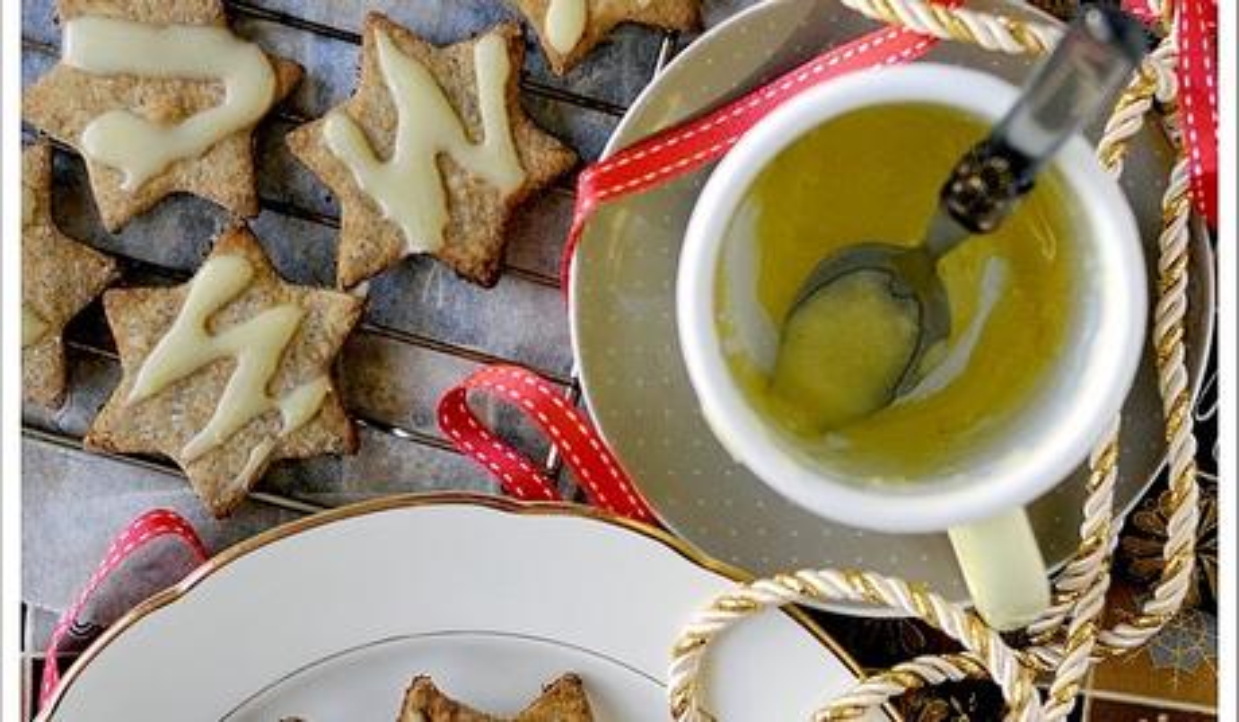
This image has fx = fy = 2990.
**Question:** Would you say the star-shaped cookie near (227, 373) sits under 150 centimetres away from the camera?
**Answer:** Yes

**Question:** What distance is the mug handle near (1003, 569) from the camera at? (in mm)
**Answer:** ~565 millimetres

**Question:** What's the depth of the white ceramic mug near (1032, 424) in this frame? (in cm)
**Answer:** ~56.0 centimetres

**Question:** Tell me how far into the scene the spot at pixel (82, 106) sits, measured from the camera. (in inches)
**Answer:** ~24.2 inches

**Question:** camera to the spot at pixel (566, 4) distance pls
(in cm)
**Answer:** ~60.7 centimetres

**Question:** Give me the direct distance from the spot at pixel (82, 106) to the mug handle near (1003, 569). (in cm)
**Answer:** ~21.0 centimetres

